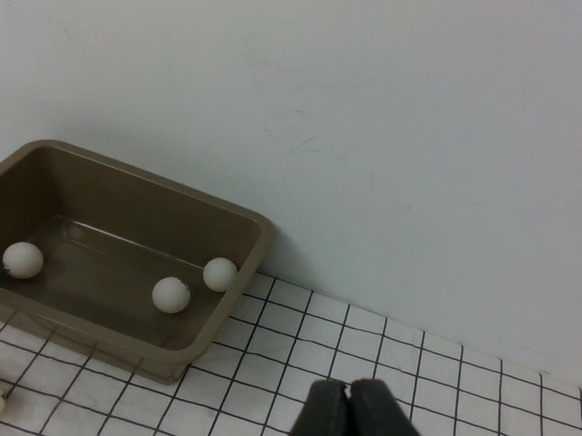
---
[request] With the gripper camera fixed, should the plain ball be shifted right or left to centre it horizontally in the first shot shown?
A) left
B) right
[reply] B
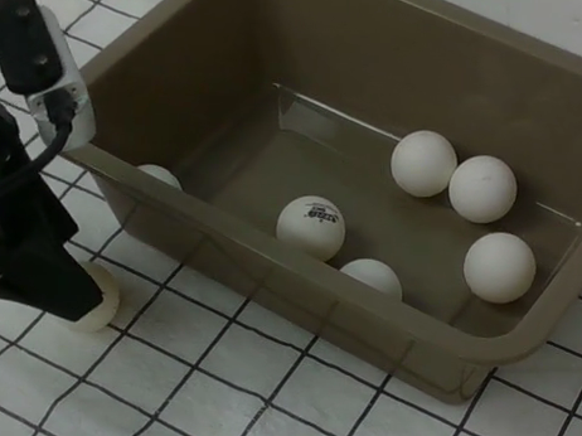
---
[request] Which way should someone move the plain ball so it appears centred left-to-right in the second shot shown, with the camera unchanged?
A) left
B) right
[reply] A
